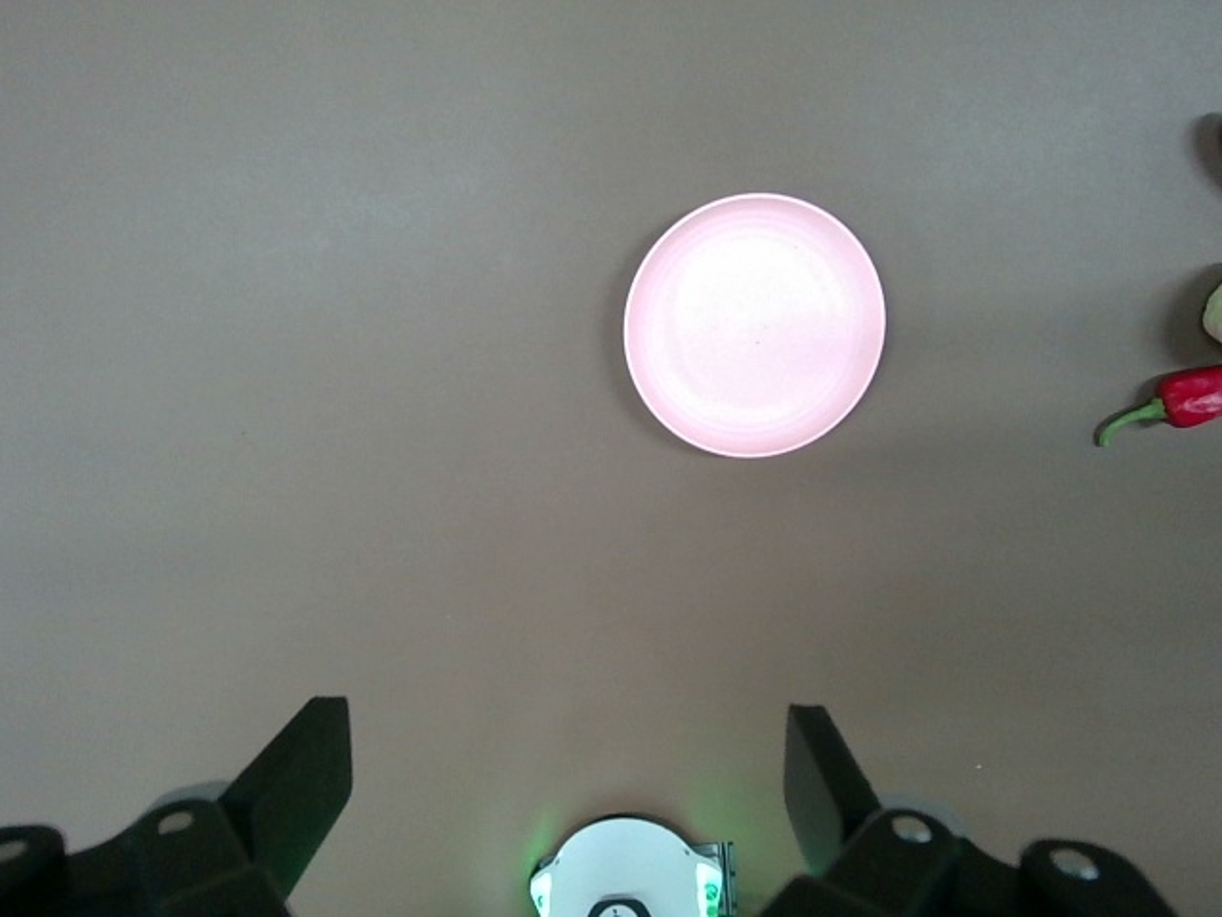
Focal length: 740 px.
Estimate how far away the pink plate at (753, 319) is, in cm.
56.2
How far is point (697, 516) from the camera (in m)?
0.631
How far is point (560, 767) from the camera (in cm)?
70.1
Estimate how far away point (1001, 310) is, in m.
0.581
